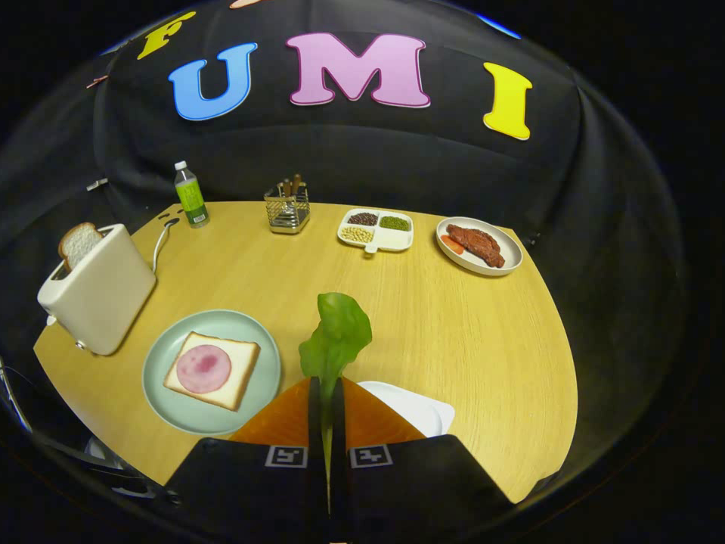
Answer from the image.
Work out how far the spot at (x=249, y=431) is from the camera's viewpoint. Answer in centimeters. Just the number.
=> 7.2
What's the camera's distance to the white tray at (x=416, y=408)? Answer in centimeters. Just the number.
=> 22.8
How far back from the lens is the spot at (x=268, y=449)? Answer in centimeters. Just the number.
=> 5.8
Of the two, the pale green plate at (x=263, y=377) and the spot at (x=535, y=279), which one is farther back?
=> spot at (x=535, y=279)
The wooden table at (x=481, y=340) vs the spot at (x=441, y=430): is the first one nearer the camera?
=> No
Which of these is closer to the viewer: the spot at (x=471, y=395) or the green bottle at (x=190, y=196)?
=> spot at (x=471, y=395)
